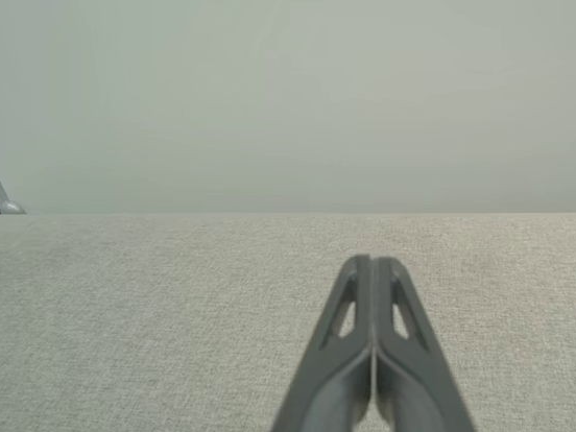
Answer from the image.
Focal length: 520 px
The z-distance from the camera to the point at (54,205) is 87.4cm.
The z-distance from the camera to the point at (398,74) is 60.1cm.
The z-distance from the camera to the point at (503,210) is 64.5cm.
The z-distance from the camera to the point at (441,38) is 56.5cm.
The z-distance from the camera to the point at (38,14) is 70.7cm.
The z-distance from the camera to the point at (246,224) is 47.5cm.
